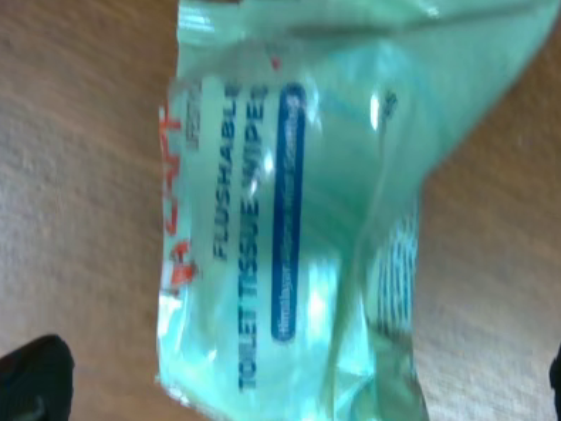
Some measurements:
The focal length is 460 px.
### I want to know how far the spot at 547,196 is from the camera. Measure in cm. Reply in plain English.
The spot at 547,196 sits about 12.6 centimetres away.

### distance from the spot at 300,313 to the spot at 267,23 in cm? Reply in plain English.
They're about 6.1 centimetres apart.

### What is the depth value of the spot at 166,151 in cm? Reply in plain English.
Roughly 9.1 centimetres from the viewpoint.

### Now determine: the spot at 425,297 or the spot at 267,23, which is farther from the camera? Reply in plain English.
The spot at 425,297 is the more distant one.

